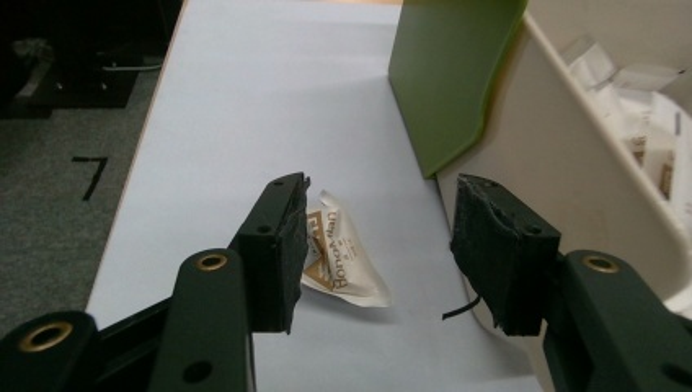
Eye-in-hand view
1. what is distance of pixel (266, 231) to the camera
0.078 m or so.
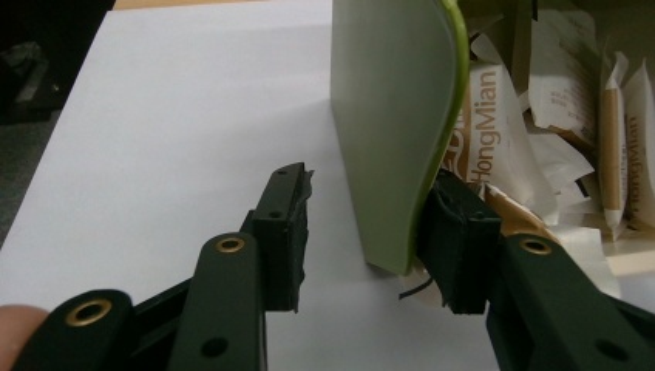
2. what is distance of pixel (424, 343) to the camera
0.145 m or so.
